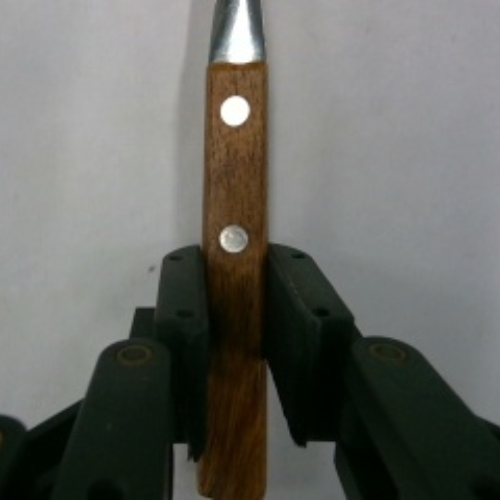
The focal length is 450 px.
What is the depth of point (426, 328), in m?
0.110
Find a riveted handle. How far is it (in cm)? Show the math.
Location: (234, 157)
Edge pixels: (202, 249), (265, 250)
Apparent span = √((265 − 202)² + (250 − 249)²) = 63 px
Actual span ≈ 1.2 cm
Distance from the camera = focal length × actual span / apparent span = 450 × 1.2 / 63 = 8.6 cm
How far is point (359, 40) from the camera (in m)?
0.106
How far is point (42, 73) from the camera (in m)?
0.107
